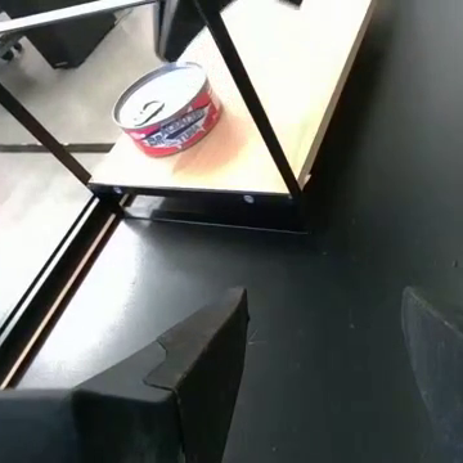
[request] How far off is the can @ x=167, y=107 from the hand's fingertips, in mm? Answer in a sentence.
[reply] The can @ x=167, y=107 is located 270 mm from the end effector's fingertips.
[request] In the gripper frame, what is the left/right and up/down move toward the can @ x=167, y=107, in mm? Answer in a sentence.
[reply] It's 109 mm to the left and 39 mm up in the gripper's frame.
